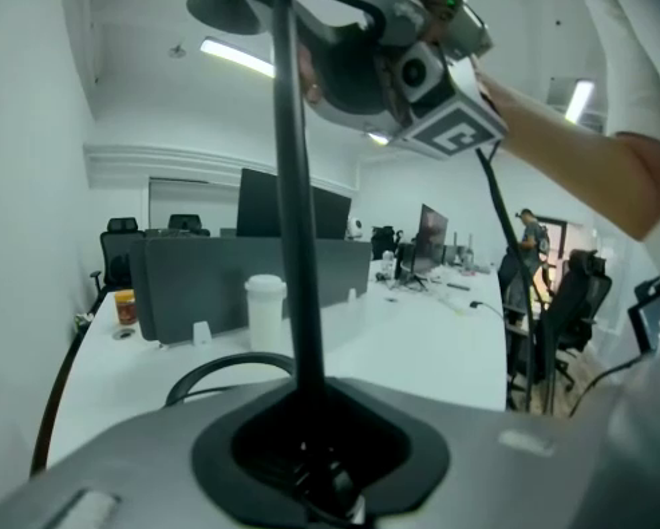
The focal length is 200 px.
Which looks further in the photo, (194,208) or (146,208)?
(194,208)

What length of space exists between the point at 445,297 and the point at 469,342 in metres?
0.43

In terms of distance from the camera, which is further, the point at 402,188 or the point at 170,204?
the point at 402,188

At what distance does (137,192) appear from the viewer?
2270 mm

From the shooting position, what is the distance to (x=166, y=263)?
350mm

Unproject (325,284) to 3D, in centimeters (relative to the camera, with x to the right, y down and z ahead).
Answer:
(-1.4, 7.4, 74.1)

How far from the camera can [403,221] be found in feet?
15.37

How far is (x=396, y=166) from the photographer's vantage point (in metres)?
4.65

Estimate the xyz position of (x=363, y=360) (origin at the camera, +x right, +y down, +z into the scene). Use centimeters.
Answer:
(8.3, 22.7, 44.5)

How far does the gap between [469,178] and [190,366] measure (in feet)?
16.78

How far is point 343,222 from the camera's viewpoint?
1092 millimetres

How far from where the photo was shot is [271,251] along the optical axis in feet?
1.78

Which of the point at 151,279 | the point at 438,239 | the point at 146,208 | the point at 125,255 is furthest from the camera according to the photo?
the point at 146,208

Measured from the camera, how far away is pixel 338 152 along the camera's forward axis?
16.072 feet

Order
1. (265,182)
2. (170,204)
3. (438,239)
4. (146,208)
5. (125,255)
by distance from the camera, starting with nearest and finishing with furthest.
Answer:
(265,182) → (438,239) → (125,255) → (146,208) → (170,204)

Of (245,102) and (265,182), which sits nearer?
(265,182)

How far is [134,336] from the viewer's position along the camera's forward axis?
1.253 ft

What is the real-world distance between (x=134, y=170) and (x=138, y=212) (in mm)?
657

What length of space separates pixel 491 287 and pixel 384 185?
13.175ft

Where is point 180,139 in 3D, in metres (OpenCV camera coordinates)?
(-2.285, -2.037, 2.453)

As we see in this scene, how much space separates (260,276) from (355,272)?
51.3 centimetres

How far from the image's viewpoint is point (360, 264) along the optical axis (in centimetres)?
88.2

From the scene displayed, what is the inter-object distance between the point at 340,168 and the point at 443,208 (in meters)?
2.70
